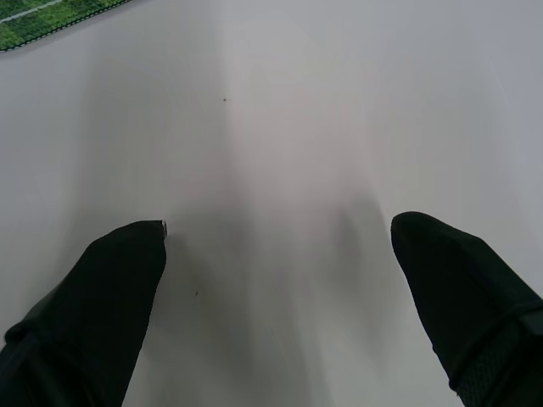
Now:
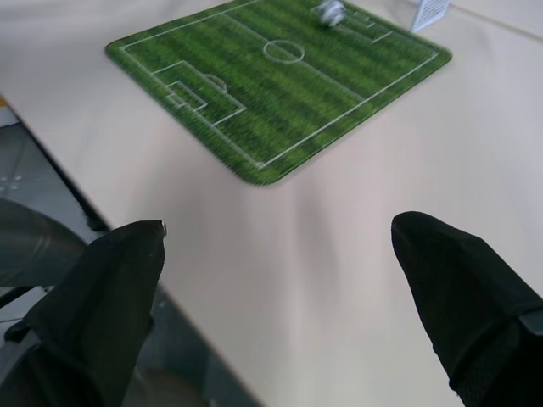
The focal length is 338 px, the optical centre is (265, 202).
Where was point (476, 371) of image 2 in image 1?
on the gripper
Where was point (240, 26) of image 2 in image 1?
out of view
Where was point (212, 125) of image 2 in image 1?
out of view
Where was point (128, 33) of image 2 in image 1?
out of view
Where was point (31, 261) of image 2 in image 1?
out of view
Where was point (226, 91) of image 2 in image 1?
out of view
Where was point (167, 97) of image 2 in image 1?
out of view
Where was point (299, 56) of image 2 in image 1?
out of view
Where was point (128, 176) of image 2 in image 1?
out of view
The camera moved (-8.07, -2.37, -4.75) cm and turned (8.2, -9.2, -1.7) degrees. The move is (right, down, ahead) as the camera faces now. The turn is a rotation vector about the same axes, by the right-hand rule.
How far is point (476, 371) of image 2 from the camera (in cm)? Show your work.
Same point in image 1: it moves with the camera, so can't triangulate
Depth ≈ 6.6 cm
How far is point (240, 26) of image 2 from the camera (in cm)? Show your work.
Same point in image 1: out of view, so can't triangulate
Depth ≈ 31.6 cm
